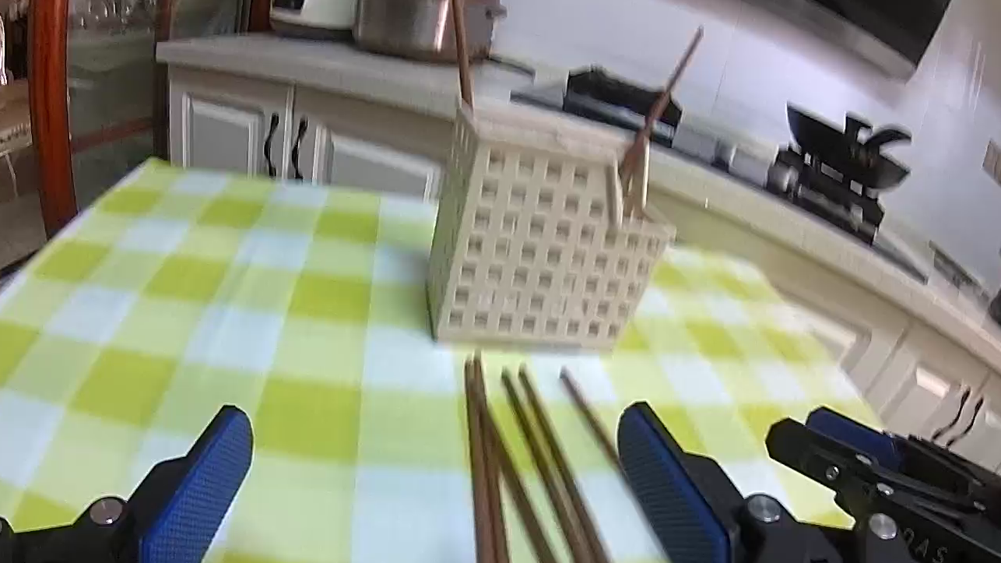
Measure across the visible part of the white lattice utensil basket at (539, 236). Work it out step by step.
Real size ≈ 16.4 cm
Opposite edges: (533, 345), (576, 118)
Size in pixels = √((576 − 533)² + (345 − 118)²) = 231 px
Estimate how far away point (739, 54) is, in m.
0.89
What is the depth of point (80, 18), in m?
0.72
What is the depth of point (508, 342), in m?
0.33
